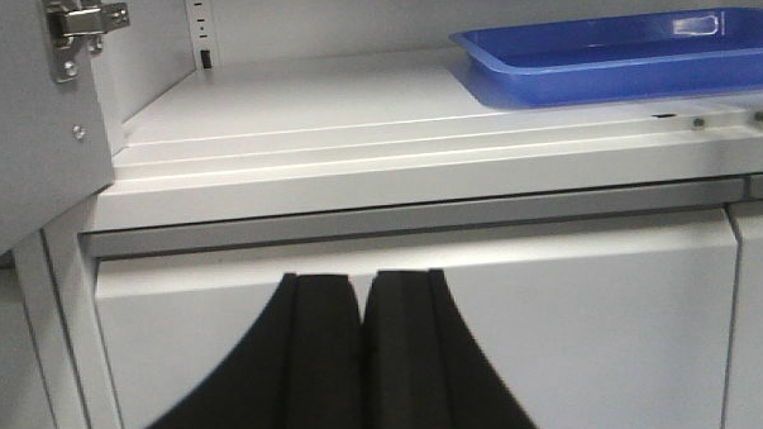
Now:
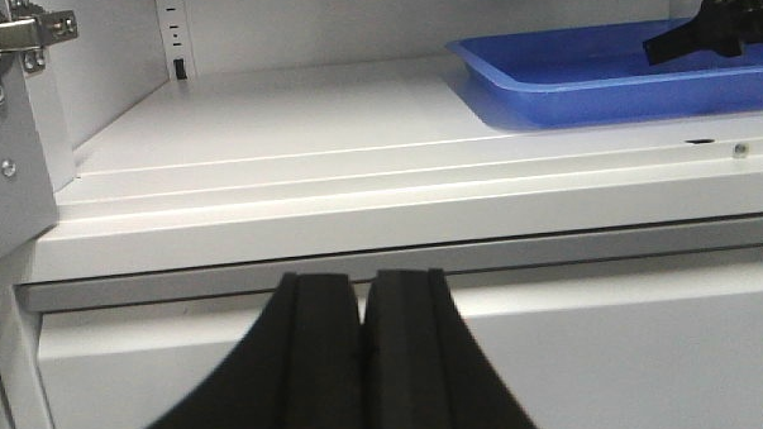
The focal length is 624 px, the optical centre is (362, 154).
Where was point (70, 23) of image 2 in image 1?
[124, 13]
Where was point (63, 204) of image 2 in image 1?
[118, 166]
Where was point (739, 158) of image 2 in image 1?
[697, 130]
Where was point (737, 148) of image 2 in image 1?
[695, 122]
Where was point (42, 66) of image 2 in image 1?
[100, 49]
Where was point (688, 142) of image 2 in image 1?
[654, 116]
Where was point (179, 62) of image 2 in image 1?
[205, 53]
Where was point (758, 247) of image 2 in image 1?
[716, 207]
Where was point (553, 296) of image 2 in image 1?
[536, 248]
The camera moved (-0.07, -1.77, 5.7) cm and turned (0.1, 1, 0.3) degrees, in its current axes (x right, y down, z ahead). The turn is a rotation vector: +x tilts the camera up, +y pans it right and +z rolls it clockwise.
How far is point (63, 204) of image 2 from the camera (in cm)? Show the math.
Same point in image 1: (118, 166)
Lens distortion: small
Corrected for the turn = (118, 166) rotated by (-0.1, -1, -0.3) degrees = (105, 168)
Disparity in x = 105 - 63 = 42 px
Pixels from centre = 105 - 362 = -257 px
Depth = (focal length * move right - pixels from centre * move ahead) / disparity = (624 * (-0.07) - (-257) * 5.7) / 42 = (-43.68 - (-1464.9)) / 42 = 1421.22 / 42 = 33.8 cm
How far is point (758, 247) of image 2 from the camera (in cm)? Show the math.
Same point in image 1: (716, 207)
Lens distortion: small
Corrected for the turn = (716, 207) rotated by (-0.1, -1, -0.3) degrees = (702, 206)
Disparity in x = 702 - 758 = -56 px
Pixels from centre = 702 - 362 = 340 px
Depth = (focal length * move right - pixels from centre * move ahead) / disparity = (624 * (-0.07) - 340 * 5.7) / (-56) = (-43.68 - 1938) / (-56) = -1981.68 / (-56) = 35.4 cm
